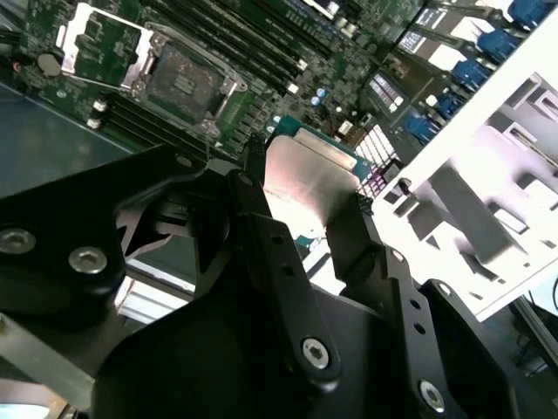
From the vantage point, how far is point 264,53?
1.025ft

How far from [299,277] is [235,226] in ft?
0.08

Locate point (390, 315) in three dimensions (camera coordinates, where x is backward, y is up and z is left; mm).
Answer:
(-88, -27, -29)

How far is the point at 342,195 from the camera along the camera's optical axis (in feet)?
0.49

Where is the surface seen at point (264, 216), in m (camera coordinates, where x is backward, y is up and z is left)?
(-0.094, -0.002, 0.003)

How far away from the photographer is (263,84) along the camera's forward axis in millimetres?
328

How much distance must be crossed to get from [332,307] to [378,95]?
24.2 centimetres

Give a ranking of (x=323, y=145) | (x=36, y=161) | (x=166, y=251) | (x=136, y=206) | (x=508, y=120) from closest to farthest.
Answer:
1. (x=136, y=206)
2. (x=323, y=145)
3. (x=166, y=251)
4. (x=36, y=161)
5. (x=508, y=120)

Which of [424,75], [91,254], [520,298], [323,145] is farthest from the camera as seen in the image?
[520,298]

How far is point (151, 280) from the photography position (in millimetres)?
265

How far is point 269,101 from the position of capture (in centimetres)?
33.7

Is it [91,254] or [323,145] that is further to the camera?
[323,145]

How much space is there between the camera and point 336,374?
0.200ft

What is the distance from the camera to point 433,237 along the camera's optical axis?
0.43 m

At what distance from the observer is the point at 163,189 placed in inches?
3.72

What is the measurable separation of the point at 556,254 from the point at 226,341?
558 mm

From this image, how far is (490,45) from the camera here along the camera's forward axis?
198 millimetres

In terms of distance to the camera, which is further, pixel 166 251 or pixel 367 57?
pixel 367 57

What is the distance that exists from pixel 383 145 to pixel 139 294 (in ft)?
1.36

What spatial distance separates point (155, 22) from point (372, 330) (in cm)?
31.7

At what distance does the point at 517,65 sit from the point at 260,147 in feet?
0.47

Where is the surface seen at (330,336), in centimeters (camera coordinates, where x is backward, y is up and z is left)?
(-6.7, -2.5, -1.0)

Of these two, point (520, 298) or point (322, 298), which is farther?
point (520, 298)
